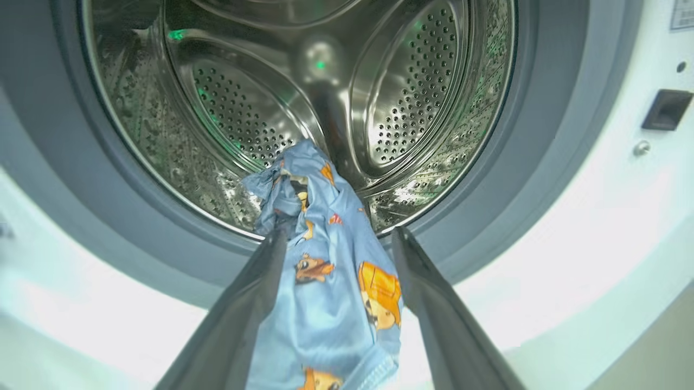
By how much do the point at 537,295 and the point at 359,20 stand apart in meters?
0.373

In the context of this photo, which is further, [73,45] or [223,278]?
[223,278]

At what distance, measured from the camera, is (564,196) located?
15.3 centimetres

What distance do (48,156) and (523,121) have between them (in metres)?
0.258

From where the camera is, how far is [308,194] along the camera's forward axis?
0.835ft

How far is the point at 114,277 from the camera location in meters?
0.165

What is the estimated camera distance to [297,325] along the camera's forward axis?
0.163m

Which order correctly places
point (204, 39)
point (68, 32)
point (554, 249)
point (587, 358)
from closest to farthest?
1. point (68, 32)
2. point (554, 249)
3. point (587, 358)
4. point (204, 39)

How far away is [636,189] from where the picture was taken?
149mm

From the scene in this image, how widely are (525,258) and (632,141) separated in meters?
0.091

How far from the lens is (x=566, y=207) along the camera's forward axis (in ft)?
0.514

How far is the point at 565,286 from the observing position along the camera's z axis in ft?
0.601

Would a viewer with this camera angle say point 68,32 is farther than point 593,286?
No

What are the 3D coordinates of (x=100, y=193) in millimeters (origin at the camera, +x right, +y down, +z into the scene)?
(-147, 3, 154)

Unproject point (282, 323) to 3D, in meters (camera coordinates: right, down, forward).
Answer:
(-0.040, 0.086, 0.166)

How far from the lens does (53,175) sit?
0.131 meters

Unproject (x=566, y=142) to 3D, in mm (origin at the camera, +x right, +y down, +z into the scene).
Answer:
(113, -24, 131)

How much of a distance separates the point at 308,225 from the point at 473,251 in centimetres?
13.4

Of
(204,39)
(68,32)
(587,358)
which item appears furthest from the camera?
(204,39)

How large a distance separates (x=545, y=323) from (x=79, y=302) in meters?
0.333

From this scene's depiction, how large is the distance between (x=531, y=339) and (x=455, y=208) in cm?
12.2

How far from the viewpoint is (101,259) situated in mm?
157
